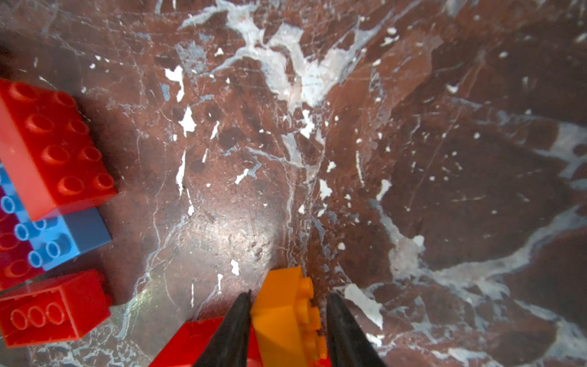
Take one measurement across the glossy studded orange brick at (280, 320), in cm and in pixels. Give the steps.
Real size ≈ 3.2 cm
Endpoints: (253, 327), (318, 312)
Apparent size = √((318 − 253)² + (327 − 312)²) = 67 px
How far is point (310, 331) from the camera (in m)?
0.094
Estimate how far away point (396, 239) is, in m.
0.103
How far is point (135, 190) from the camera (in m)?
0.127
